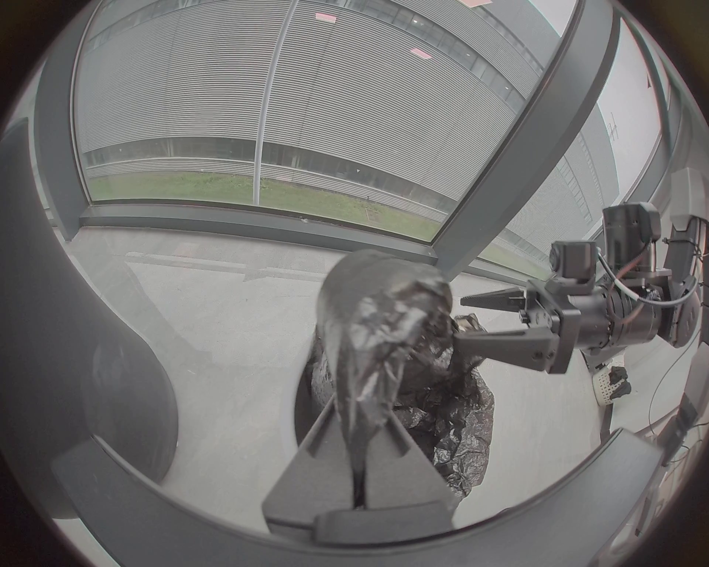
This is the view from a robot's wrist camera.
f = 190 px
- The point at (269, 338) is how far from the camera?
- Roughly 37.9 cm from the viewpoint.
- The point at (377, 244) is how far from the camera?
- Roughly 64.9 cm from the viewpoint.
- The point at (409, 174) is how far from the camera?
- Roughly 52.9 cm from the viewpoint.
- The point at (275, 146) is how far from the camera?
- Roughly 41.4 cm from the viewpoint.
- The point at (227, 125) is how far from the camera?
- Roughly 33.7 cm from the viewpoint.
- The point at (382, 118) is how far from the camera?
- Roughly 39.3 cm from the viewpoint.
